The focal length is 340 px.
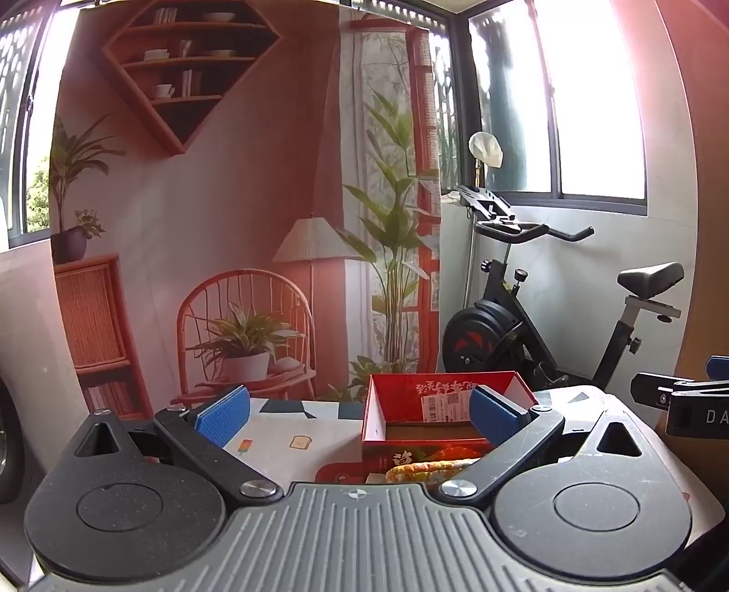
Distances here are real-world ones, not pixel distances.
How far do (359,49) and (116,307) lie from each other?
955 mm

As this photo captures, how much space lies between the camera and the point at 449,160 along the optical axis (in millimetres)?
1554

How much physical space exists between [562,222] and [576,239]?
130 mm

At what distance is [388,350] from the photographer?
1065 millimetres

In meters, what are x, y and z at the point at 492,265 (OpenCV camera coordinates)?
(0.486, -0.162, 1.170)

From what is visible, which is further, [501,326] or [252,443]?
[501,326]

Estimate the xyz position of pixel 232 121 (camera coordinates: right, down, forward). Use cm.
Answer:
(-30.4, -45.4, 69.4)

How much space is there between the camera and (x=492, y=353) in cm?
118.3

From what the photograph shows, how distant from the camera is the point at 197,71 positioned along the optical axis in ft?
1.999

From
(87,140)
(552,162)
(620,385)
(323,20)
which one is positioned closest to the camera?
(87,140)

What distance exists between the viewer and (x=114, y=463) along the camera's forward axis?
0.188ft

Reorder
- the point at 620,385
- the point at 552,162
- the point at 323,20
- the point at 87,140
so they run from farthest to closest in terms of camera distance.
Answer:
the point at 552,162
the point at 620,385
the point at 323,20
the point at 87,140

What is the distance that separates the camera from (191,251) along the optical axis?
729 mm

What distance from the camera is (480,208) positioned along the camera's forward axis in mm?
1099

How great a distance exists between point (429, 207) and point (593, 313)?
2.360 feet

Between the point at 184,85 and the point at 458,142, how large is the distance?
1.339 metres

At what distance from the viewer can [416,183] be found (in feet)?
3.221

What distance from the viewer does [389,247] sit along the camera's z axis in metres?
0.986

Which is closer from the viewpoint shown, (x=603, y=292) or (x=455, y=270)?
(x=603, y=292)

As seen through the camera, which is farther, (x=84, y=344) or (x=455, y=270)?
(x=455, y=270)

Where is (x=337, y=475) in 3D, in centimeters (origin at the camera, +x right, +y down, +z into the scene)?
(-3.4, 26.7, 50.6)

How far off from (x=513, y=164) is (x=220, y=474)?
170.0 cm

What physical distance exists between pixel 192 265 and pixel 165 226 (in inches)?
4.58
